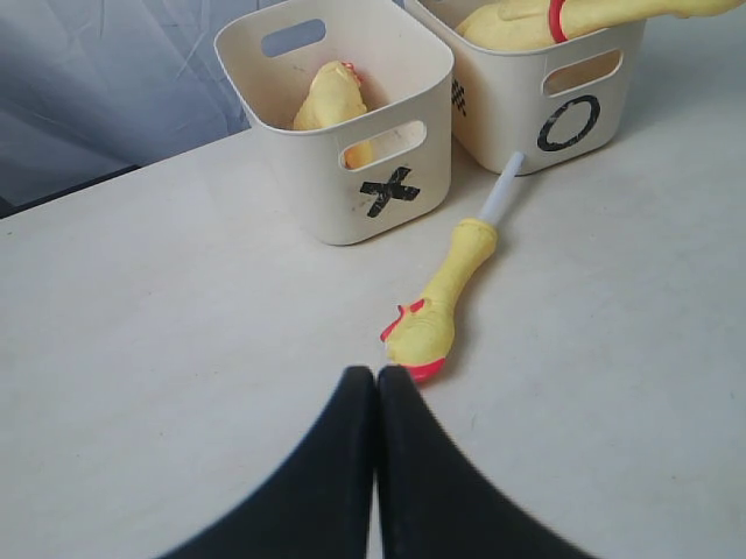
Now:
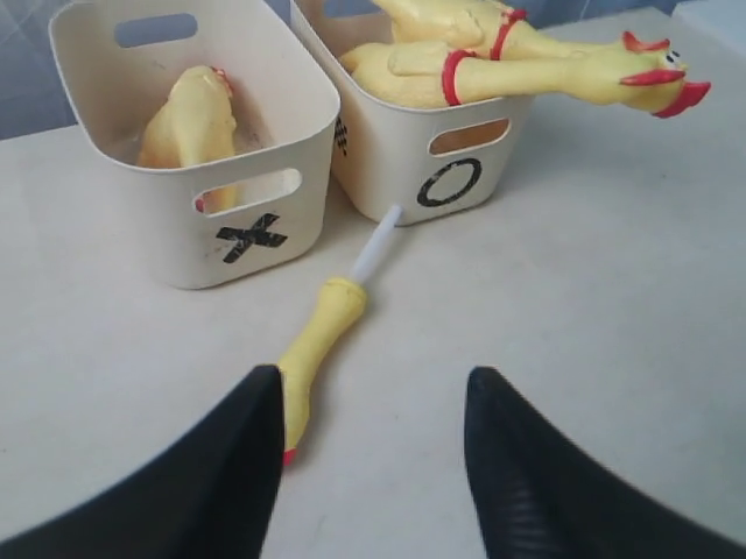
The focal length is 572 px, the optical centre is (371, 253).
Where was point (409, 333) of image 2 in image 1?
[542, 264]
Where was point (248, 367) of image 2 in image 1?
[395, 306]
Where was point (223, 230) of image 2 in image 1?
[364, 184]
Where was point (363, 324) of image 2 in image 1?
[496, 260]
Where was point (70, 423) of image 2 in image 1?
[260, 352]
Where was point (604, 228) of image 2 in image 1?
[743, 151]
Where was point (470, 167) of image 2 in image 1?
[587, 105]
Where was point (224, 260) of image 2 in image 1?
[368, 214]
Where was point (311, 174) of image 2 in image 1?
[435, 125]
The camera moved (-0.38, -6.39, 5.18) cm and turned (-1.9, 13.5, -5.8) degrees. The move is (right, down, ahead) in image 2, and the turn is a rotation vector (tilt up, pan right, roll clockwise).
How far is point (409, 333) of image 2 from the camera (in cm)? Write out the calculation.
Match in image 1: (542, 264)
Lens distortion: small
Without the rotation = (542, 264) rotated by (1.9, -13.5, 5.8) degrees = (402, 255)
Disparity in y = 255 - 333 = -78 px
Pixels from centre = 255 - 253 = 2 px
Depth = (focal length * move down - pixels from centre * move ahead) / disparity = (572 * (-6.39) - 2 * 5.18) / (-78) = (-3655.08 - 10.36) / (-78) = -3665.44 / (-78) = 47.0 cm
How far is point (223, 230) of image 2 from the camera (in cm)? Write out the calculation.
Match in image 1: (364, 184)
Lens distortion: small
Without the rotation = (364, 184) rotated by (1.9, -13.5, 5.8) degrees = (235, 155)
Disparity in y = 155 - 230 = -75 px
Pixels from centre = 155 - 253 = -98 px
Depth = (focal length * move down - pixels from centre * move ahead) / disparity = (572 * (-6.39) - (-98) * 5.18) / (-75) = (-3655.08 - (-507.64)) / (-75) = -3147.44 / (-75) = 42.0 cm
